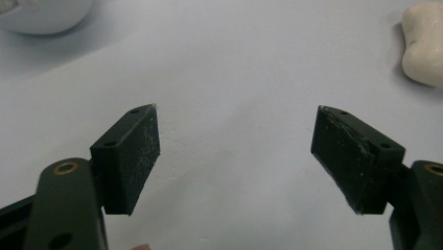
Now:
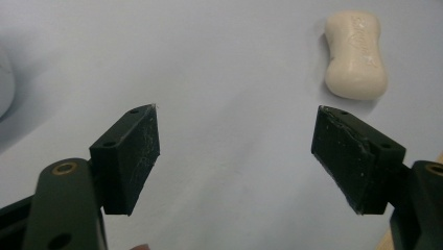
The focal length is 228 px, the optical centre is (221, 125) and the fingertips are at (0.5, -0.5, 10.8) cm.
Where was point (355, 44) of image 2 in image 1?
[442, 30]
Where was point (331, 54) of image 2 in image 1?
[408, 40]
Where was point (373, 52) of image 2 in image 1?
out of view
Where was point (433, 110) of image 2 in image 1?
out of view
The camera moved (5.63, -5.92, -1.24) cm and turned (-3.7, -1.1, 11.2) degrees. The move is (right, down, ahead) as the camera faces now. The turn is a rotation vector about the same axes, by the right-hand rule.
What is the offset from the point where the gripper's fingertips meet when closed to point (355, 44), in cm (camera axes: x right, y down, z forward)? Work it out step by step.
Same point in image 1: (442, 30)
Lens distortion: small
With the camera's turn undone = (442, 30) rotated by (3.7, 1.1, -11.2) degrees = (433, -34)
Disparity in x = 433 - 355 = 78 px
Pixels from centre = 433 - 221 = 212 px
Depth = (focal length * move right - pixels from centre * move ahead) / disparity = (228 * 5.63 - 212 * (-1.24)) / 78 = (1283.64 - (-262.88)) / 78 = 1546.52 / 78 = 19.8 cm
Right of the camera ≈ 11.8 cm
Down from the camera ≈ -7.1 cm
From the fingertips = (right, down, depth) - fingertips = (11.8, -7.1, 19.8) - (0.5, -0.5, 10.8) = (11.3, -6.6, 9.0) cm
Would the fingertips close on that exact spot? no
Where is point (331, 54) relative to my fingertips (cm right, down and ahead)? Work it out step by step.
Same point in image 1: (408, 40)
Lens distortion: small
With the camera's turn undone = (408, 40) rotated by (3.7, 1.1, -11.2) degrees = (399, -16)
Disparity in y = -16 - 54 = -70 px
Pixels from centre = -16 - 125 = -141 px
Depth = (focal length * move down - pixels from centre * move ahead) / disparity = (228 * (-5.92) - (-141) * (-1.24)) / (-70) = (-1349.76 - 174.84) / (-70) = -1524.6 / (-70) = 21.8 cm
Right of the camera = (x - centre x) * depth / focal length = (331 - 221) * 21.8 / 228 = 10.5 cm
Down from the camera = (y - centre y) * depth / focal length = (54 - 125) * 21.8 / 228 = -6.8 cm
From the fingertips = (right, down, depth) - fingertips = (10.5, -6.8, 21.8) - (0.5, -0.5, 10.8) = (10.0, -6.3, 11.0) cm
Would the fingertips close on that exact spot? no
